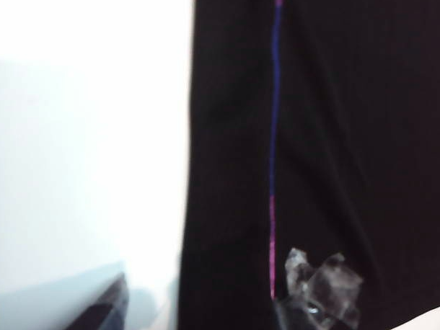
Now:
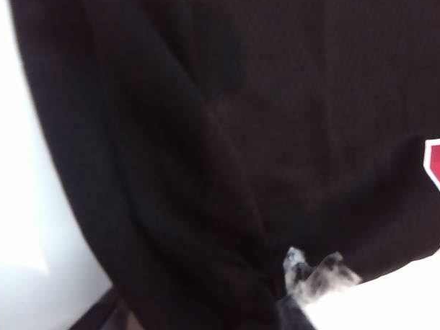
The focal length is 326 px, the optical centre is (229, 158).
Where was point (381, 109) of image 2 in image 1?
[393, 16]
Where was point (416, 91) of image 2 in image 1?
[412, 17]
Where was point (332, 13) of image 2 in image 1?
out of view
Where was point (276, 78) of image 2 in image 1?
out of view
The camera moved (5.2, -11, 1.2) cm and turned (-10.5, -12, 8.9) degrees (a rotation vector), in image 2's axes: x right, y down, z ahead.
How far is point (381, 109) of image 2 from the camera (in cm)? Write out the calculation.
In image 1: (393, 16)
Lens distortion: small
Without the rotation = (393, 16) rotated by (10.5, 12, -8.9) degrees = (481, -129)
Shift in y = -129 - 109 = -238 px
Pixels from centre = -129 - 158 = -287 px
Depth = (focal length · move down - pixels from centre · move ahead) / shift = (326 · (-11) - (-287) · 1.2) / (-238) = (-3586 - (-344.4)) / (-238) = -3241.6 / (-238) = 13.6 cm
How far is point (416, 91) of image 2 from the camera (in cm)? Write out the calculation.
In image 1: (412, 17)
Lens distortion: small
Without the rotation = (412, 17) rotated by (10.5, 12, -8.9) degrees = (509, -136)
Shift in y = -136 - 91 = -227 px
Pixels from centre = -136 - 158 = -294 px
Depth = (focal length · move down - pixels from centre · move ahead) / shift = (326 · (-11) - (-294) · 1.2) / (-227) = (-3586 - (-352.8)) / (-227) = -3233.2 / (-227) = 14.2 cm
